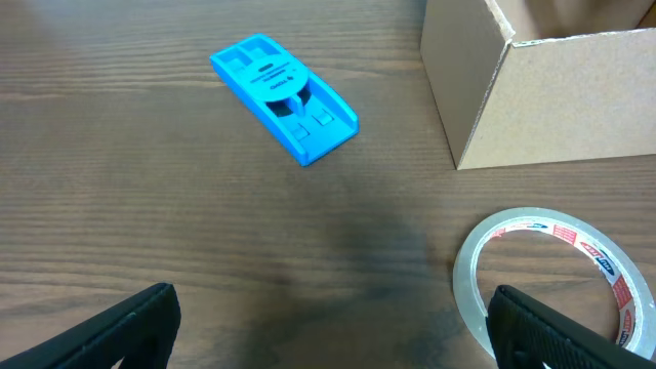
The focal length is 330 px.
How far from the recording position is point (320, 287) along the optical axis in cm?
19.2

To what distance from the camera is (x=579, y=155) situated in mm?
220

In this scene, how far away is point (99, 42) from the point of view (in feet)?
1.147

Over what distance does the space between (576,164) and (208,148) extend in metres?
0.263

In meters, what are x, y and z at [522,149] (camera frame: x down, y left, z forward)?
(-0.023, -0.122, 0.210)

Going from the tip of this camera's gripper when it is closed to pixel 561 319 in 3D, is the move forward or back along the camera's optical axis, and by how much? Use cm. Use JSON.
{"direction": "back", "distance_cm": 2.3}

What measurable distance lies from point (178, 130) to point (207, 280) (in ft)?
0.436

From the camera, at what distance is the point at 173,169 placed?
248 millimetres

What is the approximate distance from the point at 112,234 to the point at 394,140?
0.206 m

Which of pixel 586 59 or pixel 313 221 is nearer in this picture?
pixel 586 59

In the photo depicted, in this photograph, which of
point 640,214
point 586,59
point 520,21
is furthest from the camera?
point 520,21

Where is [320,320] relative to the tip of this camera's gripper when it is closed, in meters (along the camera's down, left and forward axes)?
(0.040, 0.005, 0.087)

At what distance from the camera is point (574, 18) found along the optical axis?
282 mm

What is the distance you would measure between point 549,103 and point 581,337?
151 millimetres

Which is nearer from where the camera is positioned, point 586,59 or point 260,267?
point 586,59

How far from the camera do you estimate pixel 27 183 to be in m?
0.251

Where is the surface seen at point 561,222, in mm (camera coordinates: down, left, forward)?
(22, -133, 190)

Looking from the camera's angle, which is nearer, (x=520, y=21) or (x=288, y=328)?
(x=288, y=328)

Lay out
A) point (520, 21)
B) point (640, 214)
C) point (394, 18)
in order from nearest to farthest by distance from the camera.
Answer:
1. point (640, 214)
2. point (520, 21)
3. point (394, 18)

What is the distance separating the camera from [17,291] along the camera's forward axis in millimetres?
205

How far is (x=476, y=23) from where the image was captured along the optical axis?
17.5 cm

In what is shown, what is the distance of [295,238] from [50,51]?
35.2cm

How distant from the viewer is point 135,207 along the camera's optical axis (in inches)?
9.13

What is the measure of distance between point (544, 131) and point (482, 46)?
0.069 meters

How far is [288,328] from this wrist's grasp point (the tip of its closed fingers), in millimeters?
99

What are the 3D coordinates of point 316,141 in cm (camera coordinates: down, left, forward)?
(-3.1, 1.0, 23.9)

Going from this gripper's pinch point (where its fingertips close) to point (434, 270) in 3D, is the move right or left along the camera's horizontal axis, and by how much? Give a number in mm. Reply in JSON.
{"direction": "right", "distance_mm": 61}
